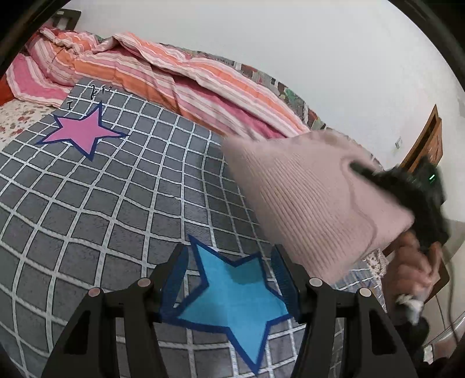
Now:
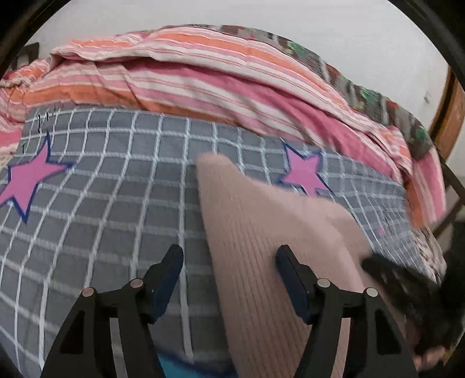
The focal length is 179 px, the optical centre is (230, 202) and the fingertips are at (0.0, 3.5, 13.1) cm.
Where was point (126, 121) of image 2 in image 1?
[171, 119]
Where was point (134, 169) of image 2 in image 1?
[172, 151]
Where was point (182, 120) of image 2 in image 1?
[207, 130]
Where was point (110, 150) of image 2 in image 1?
[156, 134]
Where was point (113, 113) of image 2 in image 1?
[162, 110]
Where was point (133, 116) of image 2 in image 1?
[176, 117]
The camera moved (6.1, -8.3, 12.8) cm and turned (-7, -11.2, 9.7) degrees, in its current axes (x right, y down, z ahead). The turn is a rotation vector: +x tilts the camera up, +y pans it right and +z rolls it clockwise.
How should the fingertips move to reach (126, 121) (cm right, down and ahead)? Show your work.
Match in image 1: (171, 119)
Lens distortion: too large to triangulate
Estimated depth: about 21.5 cm
Right of the camera: about -15.5 cm
Down from the camera: about -12.1 cm
From the fingertips = (right, down, depth) - fingertips = (-15.5, -12.1, 21.5) - (0.0, 3.5, 13.1) = (-15.5, -15.6, 8.4) cm
Between the fingers? no
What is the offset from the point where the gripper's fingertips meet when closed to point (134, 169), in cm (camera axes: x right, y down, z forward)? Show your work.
Match in image 1: (172, 151)
Lens distortion: too large to triangulate
Estimated depth: about 21.5 cm
Right of the camera: about -13.0 cm
Down from the camera: about -4.5 cm
From the fingertips = (right, down, depth) - fingertips = (-13.0, -4.5, 21.5) - (0.0, 3.5, 13.1) = (-13.0, -8.0, 8.4) cm
Between the fingers? no
